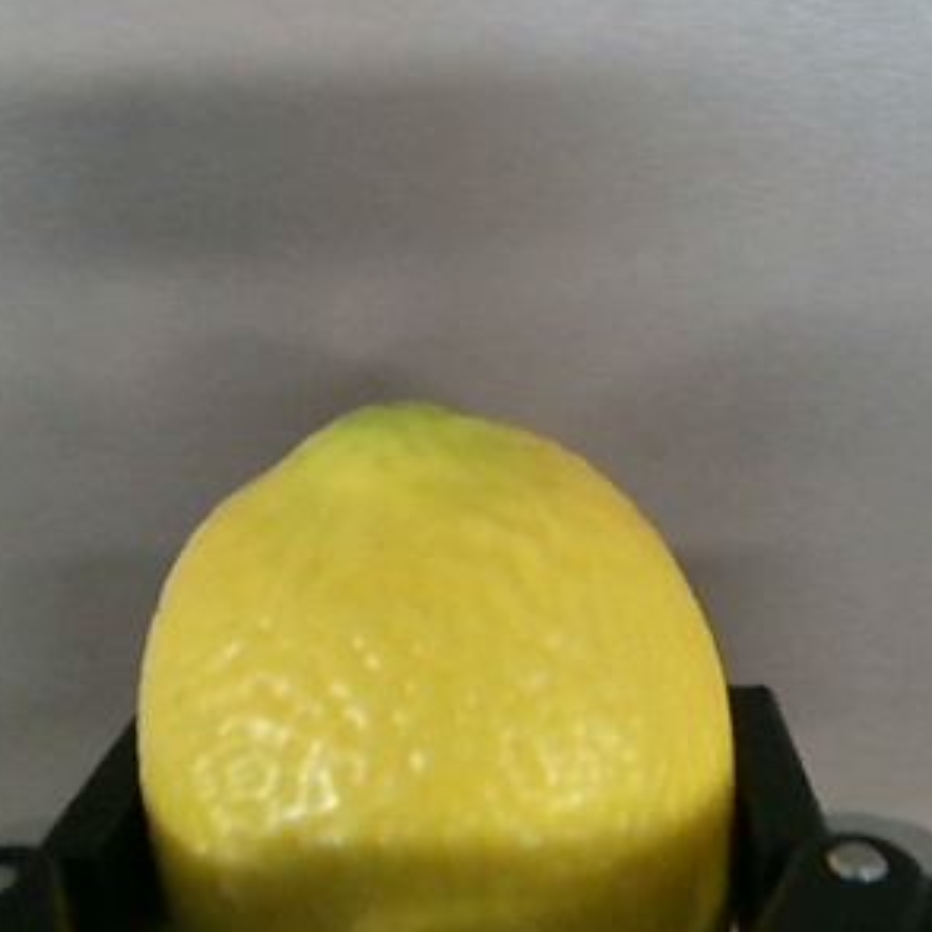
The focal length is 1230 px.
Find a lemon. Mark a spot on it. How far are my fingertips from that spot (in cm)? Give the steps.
Where the fingertips would meet: at (463, 730), depth ~ 16.4 cm
Lemon: at (442, 737), depth ~ 11.2 cm
Ahead = object depth - fingertip depth = 11.2 - 16.4 = -5.2 cm
Right of the fingertips ~ 0.2 cm
Down from the fingertips ~ -1.8 cm
Total distance = sqrt(ahead**2 + right**2 + down**2) = sqrt((-5.2)**2 + 0.2**2 + (-1.8)**2) = 5.5 cm
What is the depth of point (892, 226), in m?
0.185
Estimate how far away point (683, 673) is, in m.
0.126
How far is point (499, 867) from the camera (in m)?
0.109
